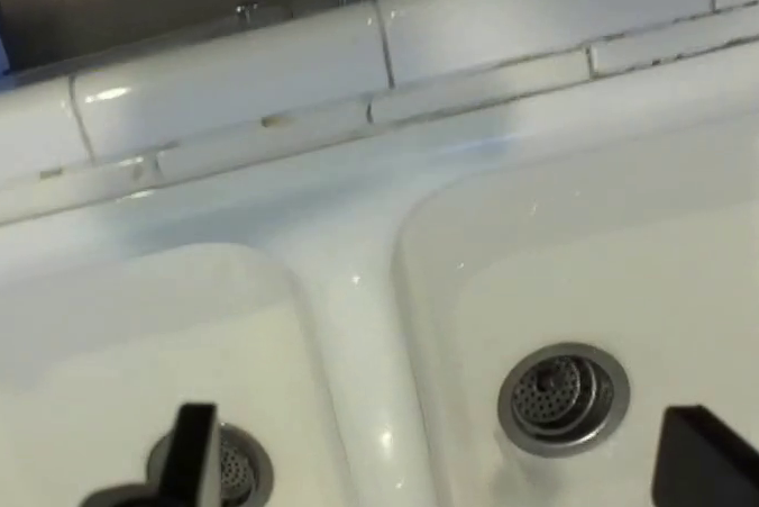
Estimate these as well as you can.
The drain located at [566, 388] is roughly 11.1 cm across.
